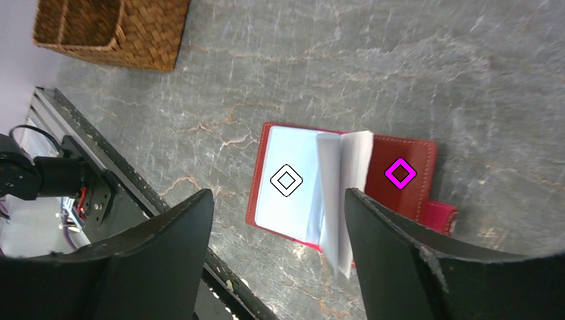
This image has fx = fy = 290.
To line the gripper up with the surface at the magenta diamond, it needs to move 0.086 m right.
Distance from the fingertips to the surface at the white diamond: 0.111 m.
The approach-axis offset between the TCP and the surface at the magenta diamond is 0.041 m.
